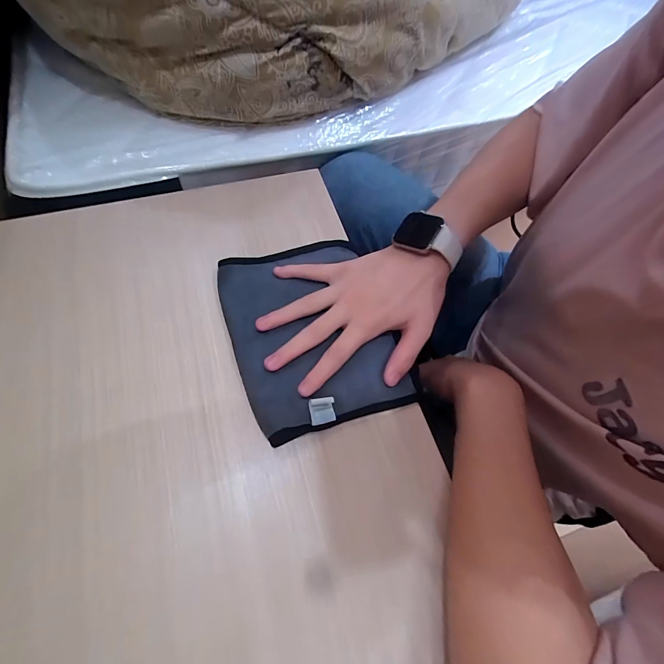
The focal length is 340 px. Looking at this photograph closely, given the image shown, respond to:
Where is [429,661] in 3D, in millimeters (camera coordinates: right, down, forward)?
(64, 219, 228)

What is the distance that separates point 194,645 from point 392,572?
14.3 centimetres

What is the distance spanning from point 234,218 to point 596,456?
0.393m

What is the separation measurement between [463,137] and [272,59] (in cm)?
32.4

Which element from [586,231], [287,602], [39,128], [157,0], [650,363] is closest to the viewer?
[650,363]

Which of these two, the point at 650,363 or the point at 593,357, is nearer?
the point at 650,363

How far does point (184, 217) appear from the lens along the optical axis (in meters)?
0.366

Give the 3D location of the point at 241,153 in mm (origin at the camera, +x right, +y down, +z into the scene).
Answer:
(-121, -235, 446)

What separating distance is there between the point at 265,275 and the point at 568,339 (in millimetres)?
269

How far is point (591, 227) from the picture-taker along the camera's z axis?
257mm

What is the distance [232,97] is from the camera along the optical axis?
0.422 m

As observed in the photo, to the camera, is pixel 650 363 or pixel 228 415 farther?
pixel 228 415

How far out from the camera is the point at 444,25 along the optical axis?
0.490 meters

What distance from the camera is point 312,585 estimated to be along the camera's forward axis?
24.4cm

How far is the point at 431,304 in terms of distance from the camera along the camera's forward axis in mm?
315

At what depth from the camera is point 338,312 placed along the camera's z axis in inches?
12.58

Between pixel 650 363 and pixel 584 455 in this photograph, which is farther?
pixel 584 455

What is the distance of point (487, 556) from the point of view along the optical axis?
8.86 inches

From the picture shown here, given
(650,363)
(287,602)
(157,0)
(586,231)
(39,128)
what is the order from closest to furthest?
(650,363), (287,602), (586,231), (157,0), (39,128)

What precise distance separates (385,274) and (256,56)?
12.00 inches

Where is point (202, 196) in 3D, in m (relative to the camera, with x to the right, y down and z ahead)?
(-0.152, -0.157, 0.389)

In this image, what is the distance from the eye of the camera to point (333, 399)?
0.292 m

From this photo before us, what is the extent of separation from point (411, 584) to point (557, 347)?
8.60 inches
